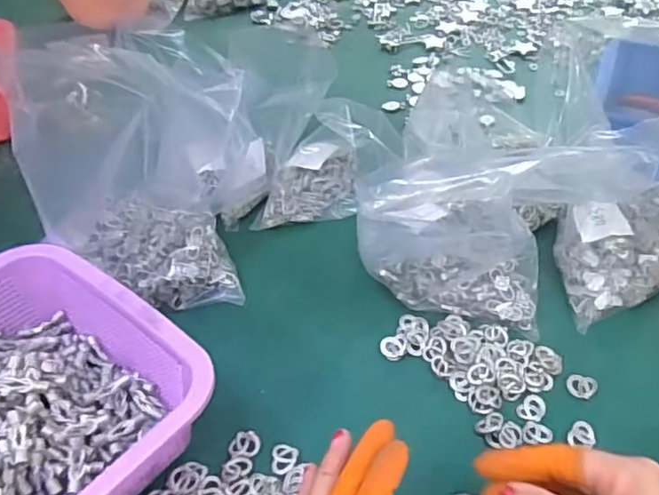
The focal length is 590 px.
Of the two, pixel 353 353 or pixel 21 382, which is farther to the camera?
pixel 353 353

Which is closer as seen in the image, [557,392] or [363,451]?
[363,451]

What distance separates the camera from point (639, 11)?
2.789ft

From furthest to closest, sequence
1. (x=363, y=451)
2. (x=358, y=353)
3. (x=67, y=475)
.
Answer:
(x=358, y=353) > (x=67, y=475) > (x=363, y=451)

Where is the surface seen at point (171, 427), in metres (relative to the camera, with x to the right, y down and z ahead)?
(-0.091, 0.107, 0.355)

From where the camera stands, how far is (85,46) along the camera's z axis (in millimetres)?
811

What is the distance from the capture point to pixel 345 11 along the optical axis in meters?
0.90

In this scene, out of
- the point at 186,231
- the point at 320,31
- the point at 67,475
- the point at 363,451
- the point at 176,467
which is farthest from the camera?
the point at 320,31

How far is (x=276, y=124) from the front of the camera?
1.971ft

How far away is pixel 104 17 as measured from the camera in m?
0.84

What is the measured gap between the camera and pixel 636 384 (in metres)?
0.43

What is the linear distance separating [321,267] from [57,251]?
21.2cm

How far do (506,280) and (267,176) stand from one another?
0.860 ft

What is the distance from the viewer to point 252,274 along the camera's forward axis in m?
0.55

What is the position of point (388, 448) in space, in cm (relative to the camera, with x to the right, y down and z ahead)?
(3.1, 10.5, 30.0)

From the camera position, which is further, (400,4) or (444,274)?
(400,4)

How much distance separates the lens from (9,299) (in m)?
0.47

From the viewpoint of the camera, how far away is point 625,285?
0.47m

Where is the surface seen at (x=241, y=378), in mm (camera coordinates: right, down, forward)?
(-68, 104, 470)

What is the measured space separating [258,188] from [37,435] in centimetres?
30.5

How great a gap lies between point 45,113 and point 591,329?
437 millimetres

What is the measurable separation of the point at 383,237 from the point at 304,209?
0.370ft

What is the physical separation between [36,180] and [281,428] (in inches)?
9.57
